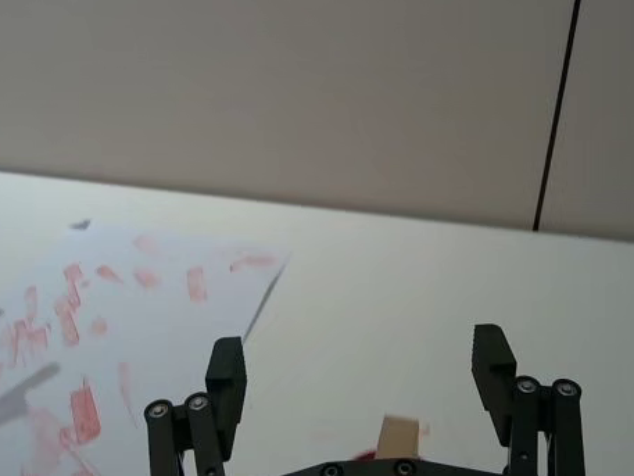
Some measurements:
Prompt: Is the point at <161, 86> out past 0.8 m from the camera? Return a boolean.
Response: false

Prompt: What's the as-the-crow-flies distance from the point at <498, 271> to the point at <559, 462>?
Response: Roughly 0.318 m.

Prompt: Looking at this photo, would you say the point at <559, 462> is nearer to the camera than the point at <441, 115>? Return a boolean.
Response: true

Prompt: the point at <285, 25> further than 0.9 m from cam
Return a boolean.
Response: false

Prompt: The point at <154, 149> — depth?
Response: Looks like 0.540 m.

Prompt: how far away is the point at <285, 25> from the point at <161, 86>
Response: That's roughly 0.134 m.

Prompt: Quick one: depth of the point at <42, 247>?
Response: Depth: 0.481 m.

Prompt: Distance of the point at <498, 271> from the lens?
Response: Maybe 0.440 m.

